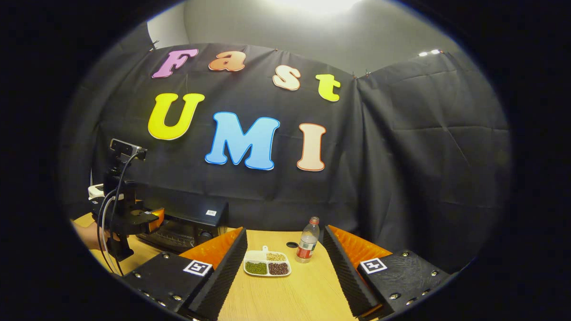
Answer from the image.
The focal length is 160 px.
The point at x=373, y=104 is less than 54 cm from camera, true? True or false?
false
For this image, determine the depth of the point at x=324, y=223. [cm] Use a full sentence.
Looking through the camera, the point at x=324, y=223 is about 78.9 cm away.
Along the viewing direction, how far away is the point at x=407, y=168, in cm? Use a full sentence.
The point at x=407, y=168 appears at a camera distance of 70.6 cm.
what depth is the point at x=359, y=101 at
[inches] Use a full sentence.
Along the camera's viewing axis, the point at x=359, y=101 is 42.2 in out.
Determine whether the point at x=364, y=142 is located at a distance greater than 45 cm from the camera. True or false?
true
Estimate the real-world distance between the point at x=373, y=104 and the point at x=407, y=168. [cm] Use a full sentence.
The actual distance between the point at x=373, y=104 and the point at x=407, y=168 is close to 61.9 cm.
